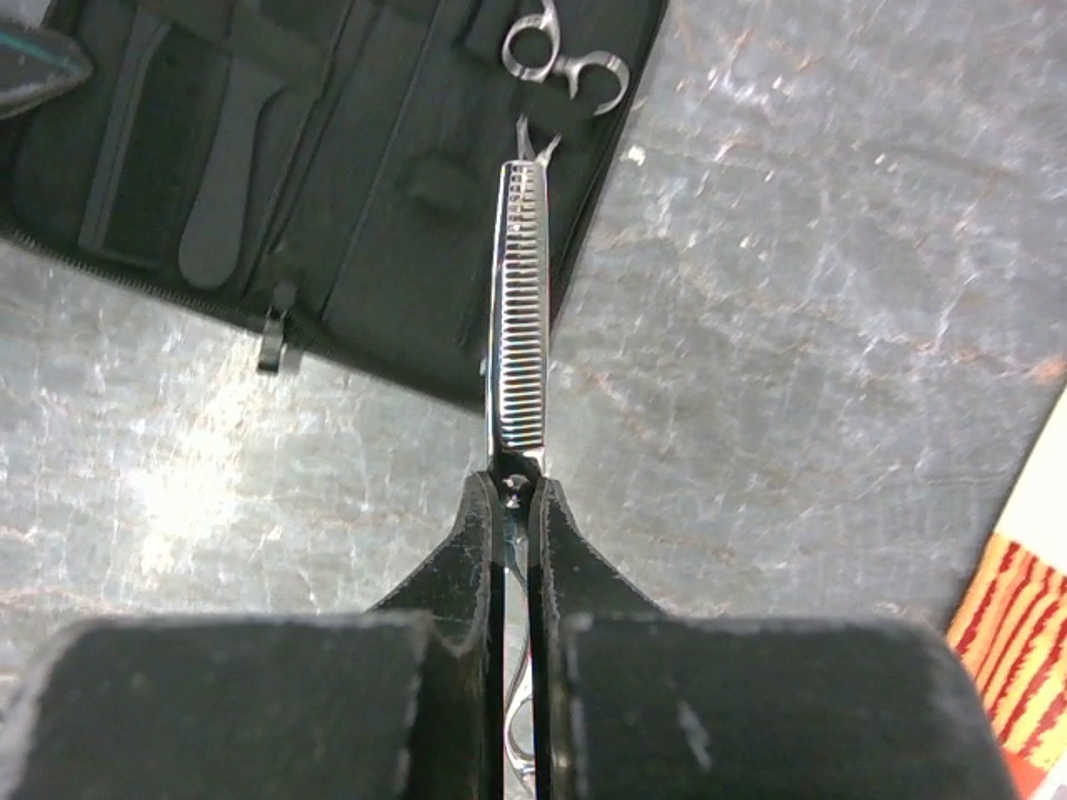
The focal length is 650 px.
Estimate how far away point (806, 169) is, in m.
0.301
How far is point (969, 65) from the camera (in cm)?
30.6
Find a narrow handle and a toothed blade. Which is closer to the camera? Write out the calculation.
Narrow handle: at (222, 167), depth ~ 27.7 cm
Toothed blade: at (524, 317), depth ~ 13.8 cm
Compare the depths: 13.8 < 27.7
Answer: toothed blade
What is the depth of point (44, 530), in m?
0.278
